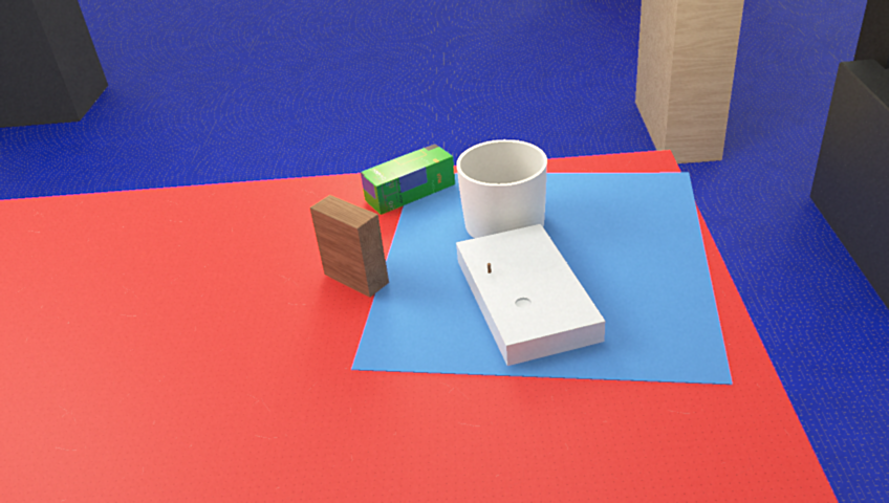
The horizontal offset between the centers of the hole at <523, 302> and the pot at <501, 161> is 219 mm.
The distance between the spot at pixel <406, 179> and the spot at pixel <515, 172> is 162 mm.
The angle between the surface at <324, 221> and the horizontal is 90°.
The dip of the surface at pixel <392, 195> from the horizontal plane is 90°.
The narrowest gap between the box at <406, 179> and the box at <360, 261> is 117 mm.
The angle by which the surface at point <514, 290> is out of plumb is 90°.
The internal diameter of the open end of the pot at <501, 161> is 115 mm.
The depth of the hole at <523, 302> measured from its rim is 4 mm.
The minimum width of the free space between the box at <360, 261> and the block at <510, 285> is 98 mm.
